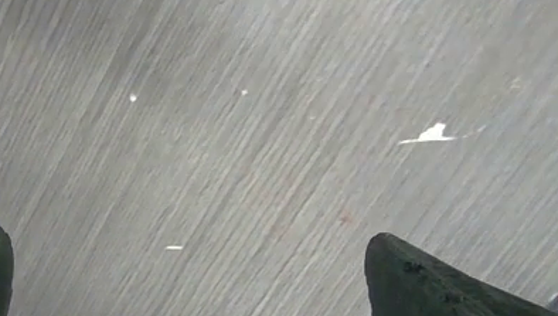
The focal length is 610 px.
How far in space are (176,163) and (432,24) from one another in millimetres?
119

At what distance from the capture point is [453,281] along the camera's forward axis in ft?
0.368

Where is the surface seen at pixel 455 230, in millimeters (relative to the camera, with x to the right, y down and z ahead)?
(78, 33, 288)

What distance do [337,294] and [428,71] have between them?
108 mm

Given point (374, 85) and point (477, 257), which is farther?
point (477, 257)

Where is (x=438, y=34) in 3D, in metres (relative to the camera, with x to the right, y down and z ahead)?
(0.063, -0.050, 0.258)

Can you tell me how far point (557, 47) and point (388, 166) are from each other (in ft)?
0.271

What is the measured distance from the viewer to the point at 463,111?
0.887 ft

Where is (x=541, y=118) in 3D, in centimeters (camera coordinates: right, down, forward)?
(11.0, -1.7, 27.7)

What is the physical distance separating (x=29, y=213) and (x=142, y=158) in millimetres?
56

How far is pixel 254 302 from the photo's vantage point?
28.4 cm

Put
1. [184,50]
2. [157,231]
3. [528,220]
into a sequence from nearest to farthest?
[184,50]
[157,231]
[528,220]

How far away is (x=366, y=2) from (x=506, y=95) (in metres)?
0.073

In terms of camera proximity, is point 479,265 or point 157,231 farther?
point 479,265

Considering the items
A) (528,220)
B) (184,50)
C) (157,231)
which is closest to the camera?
(184,50)

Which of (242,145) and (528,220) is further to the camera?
(528,220)

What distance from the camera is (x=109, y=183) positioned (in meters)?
0.256

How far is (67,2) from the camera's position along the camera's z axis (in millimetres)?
231

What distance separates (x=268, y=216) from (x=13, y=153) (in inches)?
4.45

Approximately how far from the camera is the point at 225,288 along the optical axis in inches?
11.01

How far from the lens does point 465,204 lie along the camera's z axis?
0.284 meters

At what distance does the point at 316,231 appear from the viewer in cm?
27.7

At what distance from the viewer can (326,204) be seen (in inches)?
10.80
